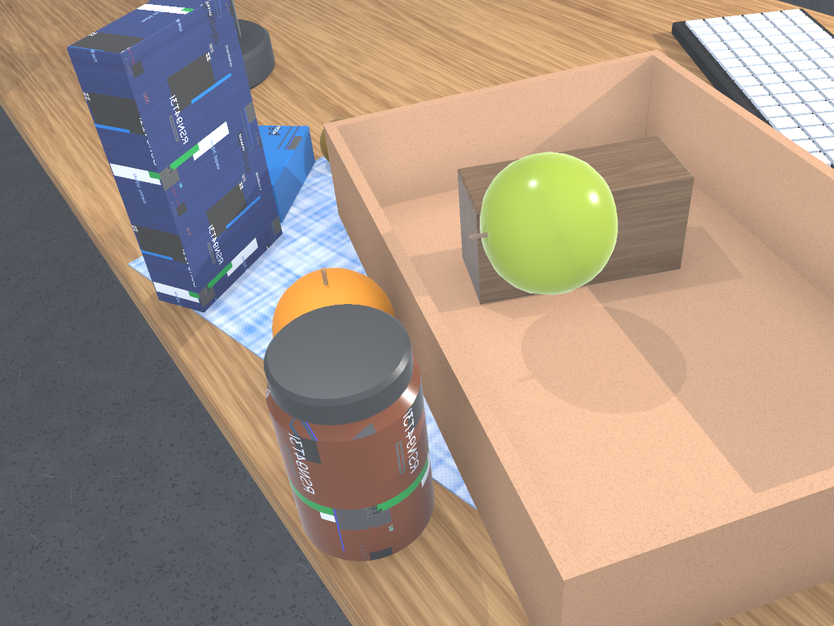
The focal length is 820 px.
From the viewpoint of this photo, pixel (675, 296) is 512 millimeters away.
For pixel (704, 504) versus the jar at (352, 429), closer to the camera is the jar at (352, 429).
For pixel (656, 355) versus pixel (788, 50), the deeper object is pixel (788, 50).
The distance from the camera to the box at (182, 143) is 487 millimeters.
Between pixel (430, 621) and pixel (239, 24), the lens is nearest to pixel (430, 621).
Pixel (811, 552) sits 339 millimeters from the camera.
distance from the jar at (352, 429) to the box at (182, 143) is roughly 242 millimeters
